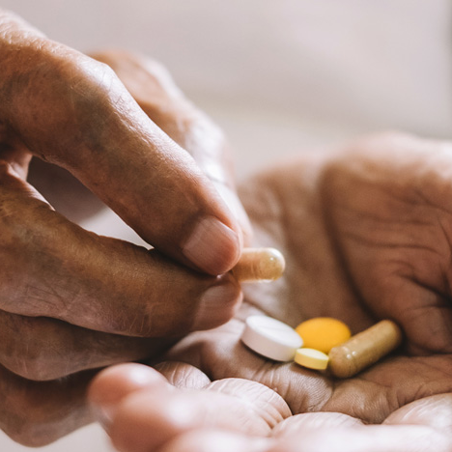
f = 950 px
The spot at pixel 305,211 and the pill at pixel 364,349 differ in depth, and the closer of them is the pill at pixel 364,349.
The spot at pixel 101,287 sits 0.202 meters from the camera.
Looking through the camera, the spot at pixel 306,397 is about 0.213 meters away.
